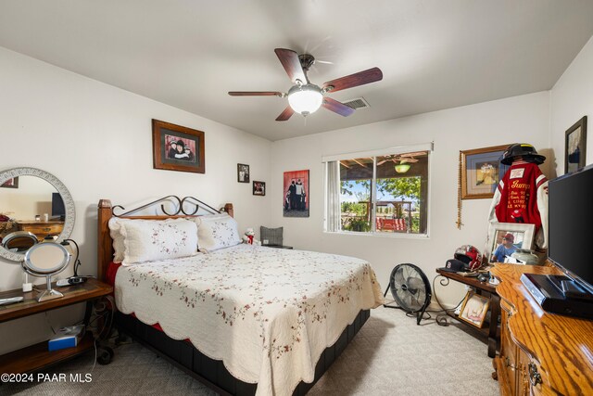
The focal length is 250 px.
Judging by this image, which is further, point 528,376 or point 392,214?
point 392,214

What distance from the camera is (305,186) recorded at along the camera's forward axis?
4145 mm

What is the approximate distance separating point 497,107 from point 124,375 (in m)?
4.31

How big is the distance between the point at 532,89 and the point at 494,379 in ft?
8.80

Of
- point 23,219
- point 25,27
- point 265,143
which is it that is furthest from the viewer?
point 265,143

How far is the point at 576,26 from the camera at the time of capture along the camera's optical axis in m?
1.62

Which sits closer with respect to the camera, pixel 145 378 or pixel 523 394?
pixel 523 394

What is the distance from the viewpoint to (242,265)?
2.19 m

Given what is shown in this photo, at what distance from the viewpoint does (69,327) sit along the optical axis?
6.63 feet

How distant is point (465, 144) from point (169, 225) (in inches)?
136

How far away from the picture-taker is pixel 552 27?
64.1 inches

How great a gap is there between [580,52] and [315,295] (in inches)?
105

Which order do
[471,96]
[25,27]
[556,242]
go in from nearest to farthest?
[556,242]
[25,27]
[471,96]

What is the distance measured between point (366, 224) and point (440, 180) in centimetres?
117

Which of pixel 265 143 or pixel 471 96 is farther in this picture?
pixel 265 143

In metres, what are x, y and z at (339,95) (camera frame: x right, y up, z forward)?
(0.46, 1.09, 2.64)

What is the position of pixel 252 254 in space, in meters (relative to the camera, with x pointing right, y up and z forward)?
(-0.47, -0.61, 2.65)

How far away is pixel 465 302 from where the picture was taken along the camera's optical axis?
241 cm

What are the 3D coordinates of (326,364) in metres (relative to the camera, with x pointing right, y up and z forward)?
(0.21, -1.19, 1.75)

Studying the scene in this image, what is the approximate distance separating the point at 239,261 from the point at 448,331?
7.32 ft

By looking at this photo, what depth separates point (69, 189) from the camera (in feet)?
7.30

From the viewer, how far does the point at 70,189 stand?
2242 millimetres

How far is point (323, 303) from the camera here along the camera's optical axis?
1.61 m
